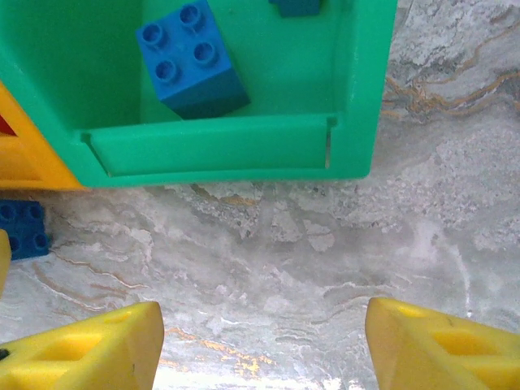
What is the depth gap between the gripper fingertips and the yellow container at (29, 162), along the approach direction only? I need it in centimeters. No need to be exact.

Close to 6 cm.

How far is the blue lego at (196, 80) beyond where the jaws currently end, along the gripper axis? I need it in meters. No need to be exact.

Around 0.06 m forward.

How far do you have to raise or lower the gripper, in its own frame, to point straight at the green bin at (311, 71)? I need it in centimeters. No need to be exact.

For the arm to point straight at the green bin at (311, 71), its up/down shift in the gripper's frame is 6 cm up.

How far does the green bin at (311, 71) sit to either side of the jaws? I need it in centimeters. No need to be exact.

Close to 2 cm to the right.

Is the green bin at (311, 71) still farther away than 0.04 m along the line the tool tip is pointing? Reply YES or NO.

YES

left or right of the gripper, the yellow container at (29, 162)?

Looks like left.

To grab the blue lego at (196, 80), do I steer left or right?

I'd say left.

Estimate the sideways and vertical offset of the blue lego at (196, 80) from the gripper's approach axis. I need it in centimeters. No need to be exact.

Move the gripper 3 cm to the left and 6 cm up.

